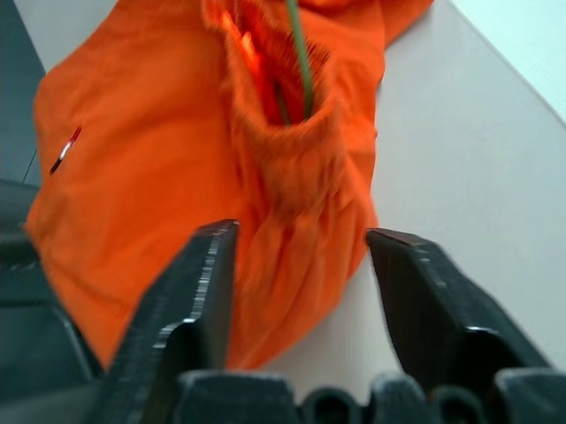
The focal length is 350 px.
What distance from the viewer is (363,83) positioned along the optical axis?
0.254 meters

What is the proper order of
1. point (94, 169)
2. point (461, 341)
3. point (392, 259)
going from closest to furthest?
point (461, 341) → point (392, 259) → point (94, 169)

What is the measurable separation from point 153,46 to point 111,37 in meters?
0.035

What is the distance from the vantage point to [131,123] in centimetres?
24.3

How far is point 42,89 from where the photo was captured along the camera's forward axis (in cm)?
24.3

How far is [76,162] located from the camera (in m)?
0.226

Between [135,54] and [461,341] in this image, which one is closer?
[461,341]

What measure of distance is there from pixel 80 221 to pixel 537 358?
234 millimetres

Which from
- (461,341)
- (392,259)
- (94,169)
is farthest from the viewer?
(94,169)

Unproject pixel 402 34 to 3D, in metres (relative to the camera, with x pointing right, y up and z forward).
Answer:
(0.113, 0.161, 0.314)

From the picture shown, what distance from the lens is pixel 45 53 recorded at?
0.877 ft

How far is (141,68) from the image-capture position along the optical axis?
0.256 metres

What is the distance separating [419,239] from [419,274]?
0.014 m

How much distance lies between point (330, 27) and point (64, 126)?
202 millimetres

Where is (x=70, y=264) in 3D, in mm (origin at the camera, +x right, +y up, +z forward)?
(-133, -34, 220)

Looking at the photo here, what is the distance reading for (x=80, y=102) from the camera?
0.246m

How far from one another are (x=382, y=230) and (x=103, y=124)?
0.220 meters

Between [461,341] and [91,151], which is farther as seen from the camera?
[91,151]

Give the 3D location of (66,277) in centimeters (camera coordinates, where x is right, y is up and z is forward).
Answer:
(-13.7, -4.3, 22.4)

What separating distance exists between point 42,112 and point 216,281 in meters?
0.240

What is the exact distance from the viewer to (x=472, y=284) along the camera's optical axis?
66 mm

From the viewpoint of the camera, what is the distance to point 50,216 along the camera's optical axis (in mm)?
229
